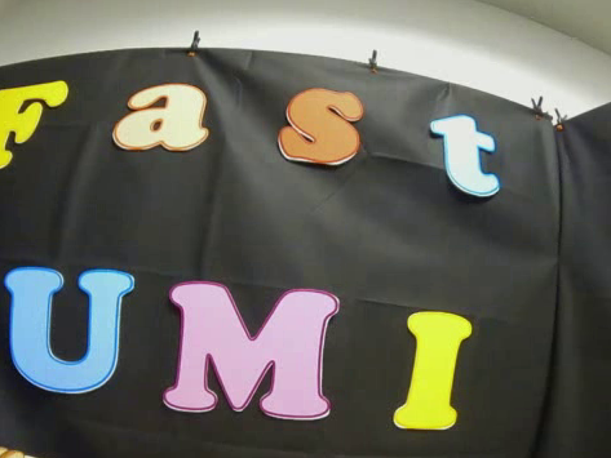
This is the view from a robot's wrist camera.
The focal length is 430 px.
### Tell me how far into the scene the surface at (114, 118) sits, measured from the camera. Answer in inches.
The depth is 37.2 in.

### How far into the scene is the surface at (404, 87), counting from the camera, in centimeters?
Depth: 115.7 cm.

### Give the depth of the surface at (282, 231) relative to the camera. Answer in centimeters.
It's about 90.6 cm away.

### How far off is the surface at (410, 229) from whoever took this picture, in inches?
Roughly 37.9 in from the viewpoint.

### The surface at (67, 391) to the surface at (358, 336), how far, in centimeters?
Looks like 66.1 cm.

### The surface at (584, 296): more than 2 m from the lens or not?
no

